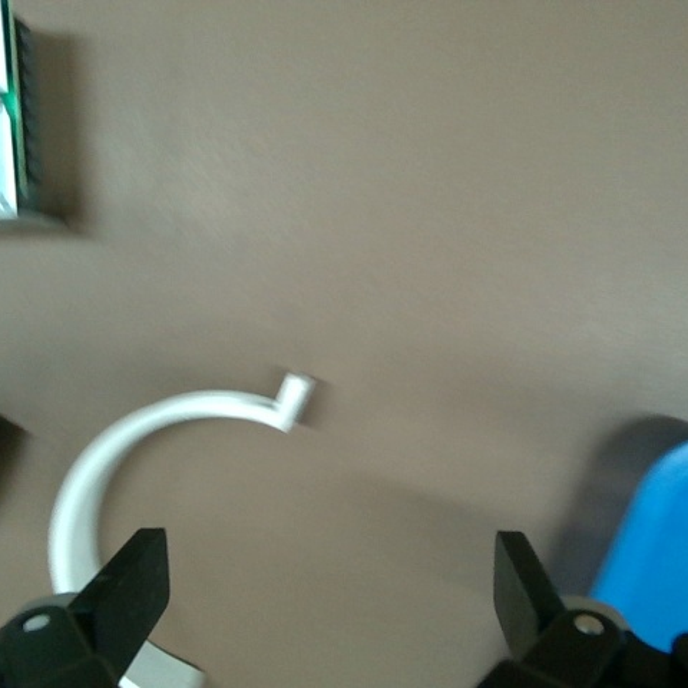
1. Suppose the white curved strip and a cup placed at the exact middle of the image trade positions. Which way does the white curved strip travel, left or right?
Right.
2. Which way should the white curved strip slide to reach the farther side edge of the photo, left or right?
Right.
